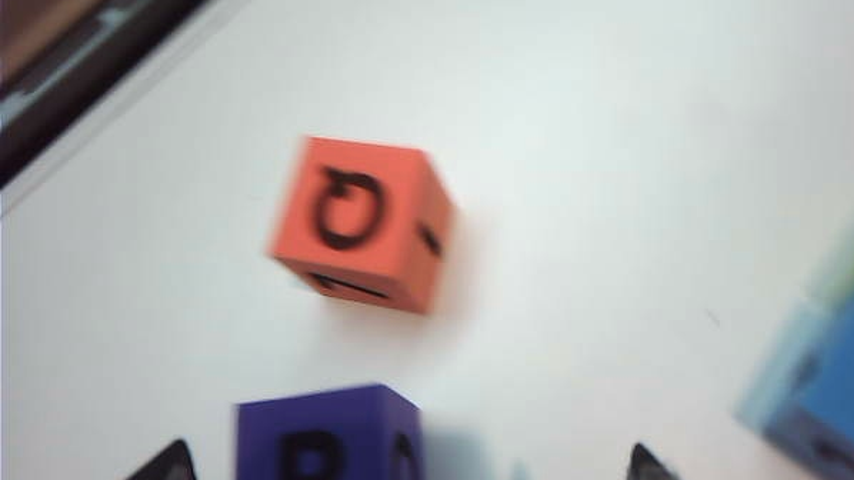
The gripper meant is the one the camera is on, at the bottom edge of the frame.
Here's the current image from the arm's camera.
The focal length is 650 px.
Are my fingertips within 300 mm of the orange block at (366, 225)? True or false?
True.
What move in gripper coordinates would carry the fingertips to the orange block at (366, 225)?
Left by 29 mm, down by 40 mm and forward by 137 mm.
